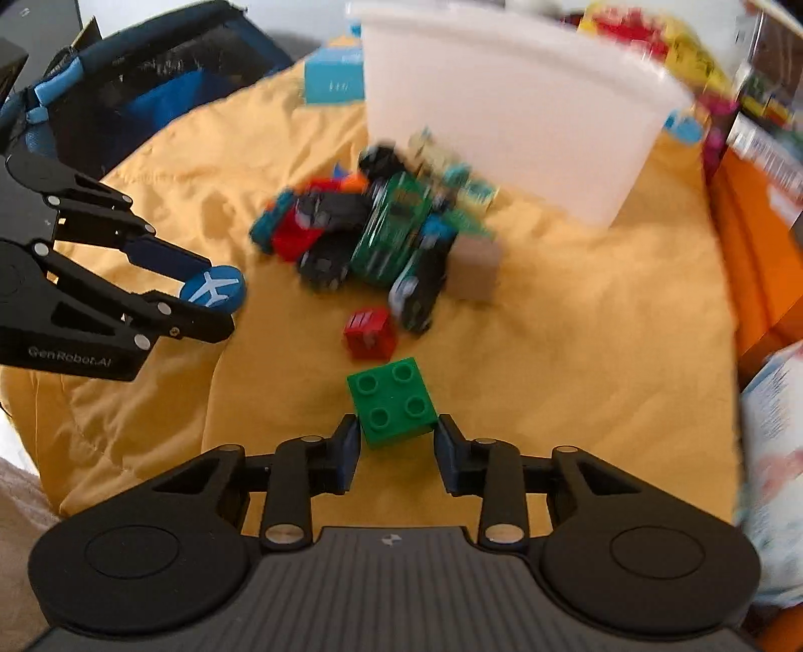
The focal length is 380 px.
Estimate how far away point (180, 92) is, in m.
0.517
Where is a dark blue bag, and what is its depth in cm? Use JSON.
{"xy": [141, 96], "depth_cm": 49.5}
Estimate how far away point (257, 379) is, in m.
0.182
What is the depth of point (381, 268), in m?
0.200
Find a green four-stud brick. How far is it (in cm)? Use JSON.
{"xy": [392, 401], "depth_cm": 13.6}
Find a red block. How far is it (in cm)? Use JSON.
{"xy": [369, 334], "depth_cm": 18.0}
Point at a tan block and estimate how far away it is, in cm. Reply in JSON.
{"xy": [477, 271], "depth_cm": 20.3}
